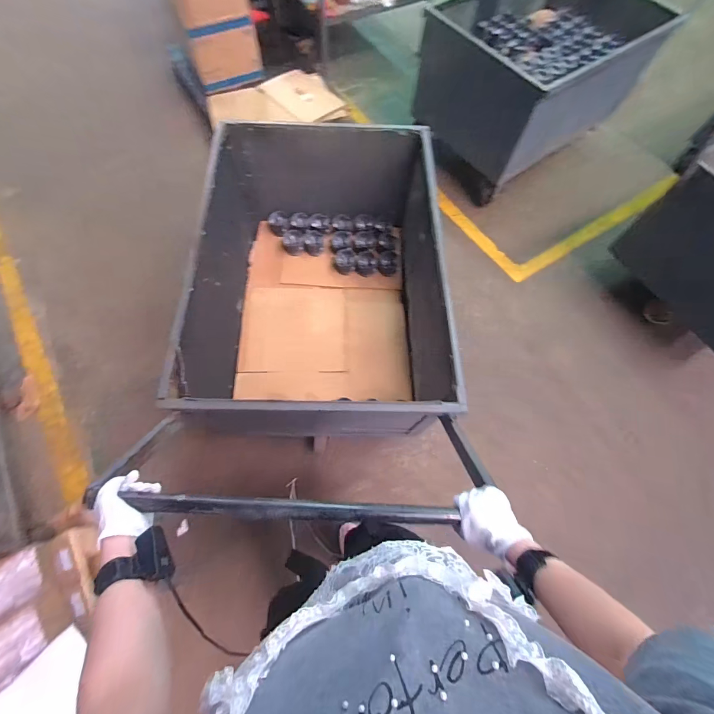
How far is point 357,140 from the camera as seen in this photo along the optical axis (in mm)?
1485

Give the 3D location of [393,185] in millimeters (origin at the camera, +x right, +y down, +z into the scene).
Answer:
(164, -763, 1529)

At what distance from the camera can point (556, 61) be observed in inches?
66.84

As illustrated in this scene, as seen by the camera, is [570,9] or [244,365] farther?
[570,9]

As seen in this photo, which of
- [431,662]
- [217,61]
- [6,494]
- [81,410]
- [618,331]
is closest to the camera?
[431,662]

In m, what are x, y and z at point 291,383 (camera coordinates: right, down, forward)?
(-0.271, 0.108, 1.415)

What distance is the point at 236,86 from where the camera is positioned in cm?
224.5

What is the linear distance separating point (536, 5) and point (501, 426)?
7.499 feet

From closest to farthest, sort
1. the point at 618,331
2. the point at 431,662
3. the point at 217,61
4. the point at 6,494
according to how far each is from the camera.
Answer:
the point at 431,662 < the point at 6,494 < the point at 618,331 < the point at 217,61

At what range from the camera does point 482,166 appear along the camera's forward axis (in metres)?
1.873

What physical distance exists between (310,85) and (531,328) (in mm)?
1926

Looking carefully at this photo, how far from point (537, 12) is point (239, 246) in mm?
2078

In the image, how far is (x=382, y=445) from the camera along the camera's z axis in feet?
4.561

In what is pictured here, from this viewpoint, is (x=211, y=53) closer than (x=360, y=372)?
No

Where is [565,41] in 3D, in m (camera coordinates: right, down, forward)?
(1.077, -1.633, 1.781)

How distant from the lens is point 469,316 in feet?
6.134

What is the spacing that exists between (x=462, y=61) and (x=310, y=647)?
2.315 metres

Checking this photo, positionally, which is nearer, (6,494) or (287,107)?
(6,494)

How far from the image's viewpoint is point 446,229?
1.831 m

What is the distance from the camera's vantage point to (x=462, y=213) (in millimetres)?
2070

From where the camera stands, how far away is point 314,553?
1317 mm

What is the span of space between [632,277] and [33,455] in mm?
2717

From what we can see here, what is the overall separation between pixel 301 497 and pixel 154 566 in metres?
0.972
